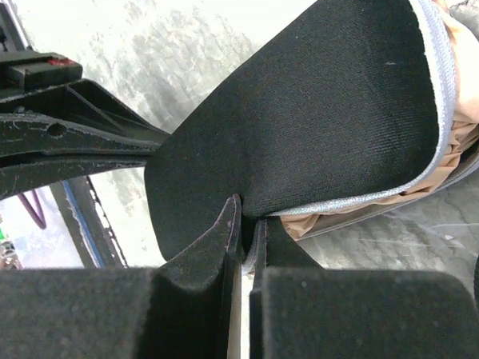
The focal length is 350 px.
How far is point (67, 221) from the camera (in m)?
0.466
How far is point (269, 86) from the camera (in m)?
0.129
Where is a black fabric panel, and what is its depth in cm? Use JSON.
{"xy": [308, 127], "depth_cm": 11.6}
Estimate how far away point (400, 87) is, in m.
0.098
